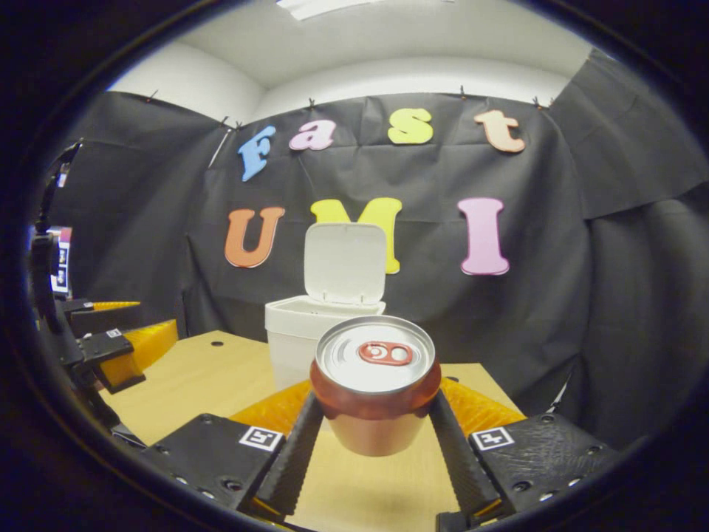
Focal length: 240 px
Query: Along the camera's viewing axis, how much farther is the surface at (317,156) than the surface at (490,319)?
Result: 0.265 m
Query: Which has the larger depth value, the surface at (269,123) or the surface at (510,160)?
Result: the surface at (269,123)
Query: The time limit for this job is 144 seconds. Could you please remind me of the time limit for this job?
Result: The time limit for this job is 144 seconds.
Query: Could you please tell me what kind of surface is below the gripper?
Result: It is a light, wood-toned tabletop.
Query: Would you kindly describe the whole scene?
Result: A gripper with black and orange parts is holding a red and silver drink can above a light wood-toned table. Behind it stands a white bin with its lid open. Colourful letters spelling "Fast UMI" are fixed to a black backdrop.
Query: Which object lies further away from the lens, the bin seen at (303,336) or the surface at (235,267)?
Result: the surface at (235,267)
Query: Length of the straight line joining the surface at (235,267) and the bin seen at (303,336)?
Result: 0.760 m
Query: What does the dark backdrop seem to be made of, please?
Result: Black fabric or similar sheeting
